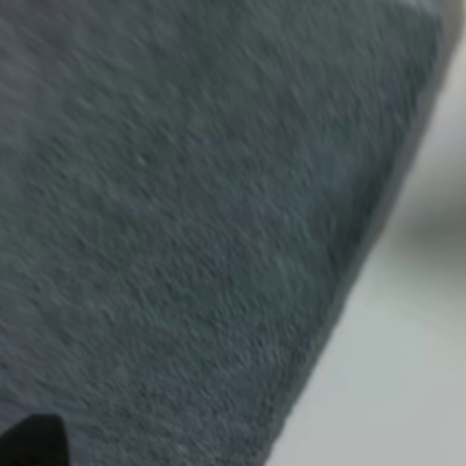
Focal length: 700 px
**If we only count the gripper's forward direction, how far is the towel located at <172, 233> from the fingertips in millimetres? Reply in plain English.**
Looks like 85mm.

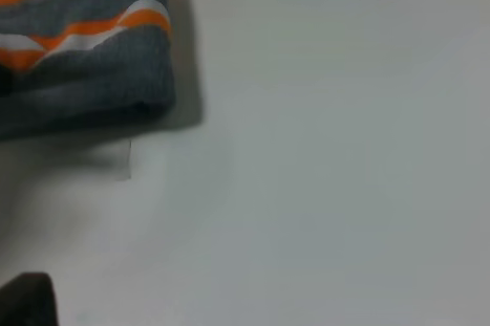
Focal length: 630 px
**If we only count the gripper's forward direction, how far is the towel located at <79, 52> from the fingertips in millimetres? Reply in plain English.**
Looks like 394mm.

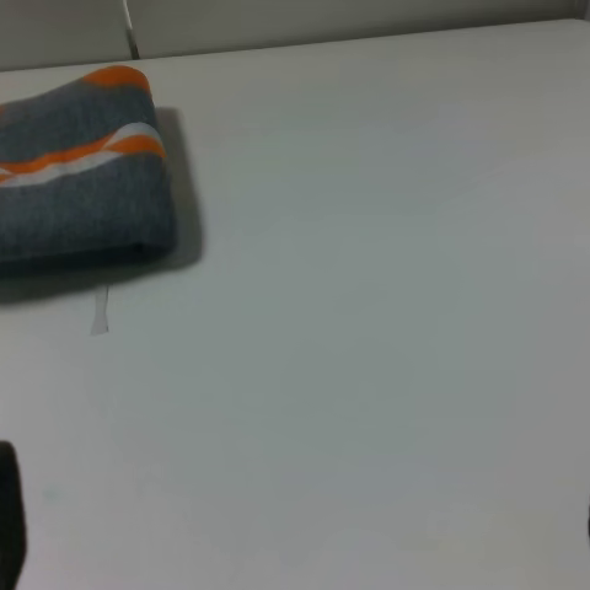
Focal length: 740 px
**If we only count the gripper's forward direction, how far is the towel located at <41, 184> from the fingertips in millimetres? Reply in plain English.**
Looks like 394mm.

